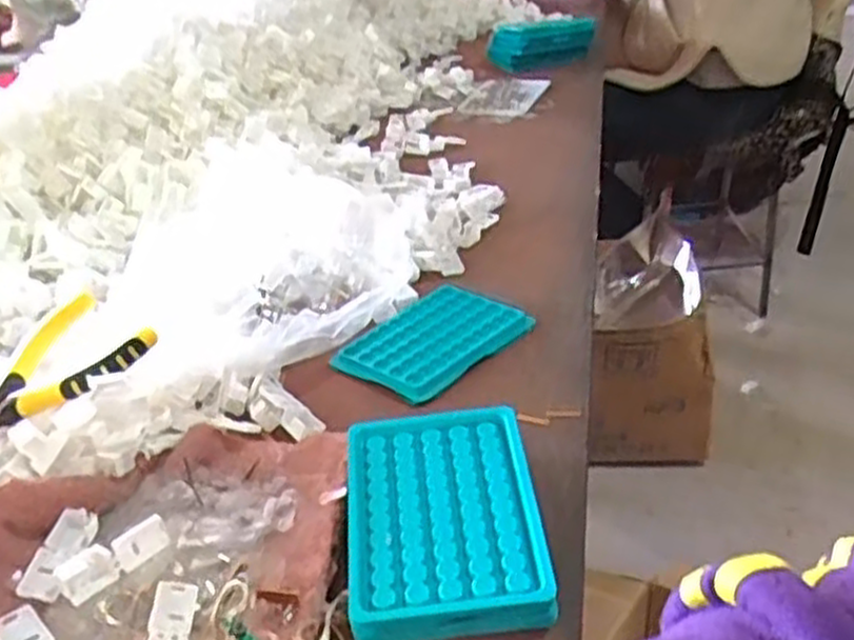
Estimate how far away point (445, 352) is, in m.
0.607
